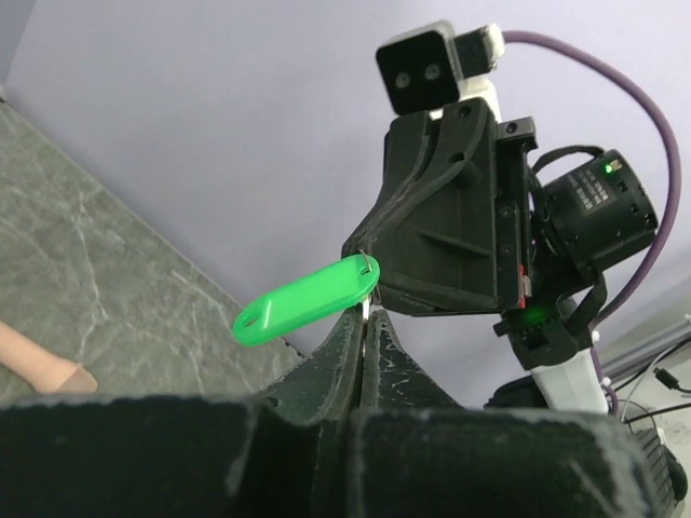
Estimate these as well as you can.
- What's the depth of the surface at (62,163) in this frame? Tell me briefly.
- 777 millimeters from the camera.
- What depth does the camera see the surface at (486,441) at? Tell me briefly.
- Maybe 31 millimeters.
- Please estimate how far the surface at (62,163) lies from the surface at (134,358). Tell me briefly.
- Around 349 millimeters.
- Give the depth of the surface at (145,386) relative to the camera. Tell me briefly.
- About 648 millimeters.
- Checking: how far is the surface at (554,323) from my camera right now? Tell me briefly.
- I'd estimate 303 millimeters.
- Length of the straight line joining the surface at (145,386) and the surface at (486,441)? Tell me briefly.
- Approximately 694 millimeters.
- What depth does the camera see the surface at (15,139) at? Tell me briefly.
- 748 millimeters.
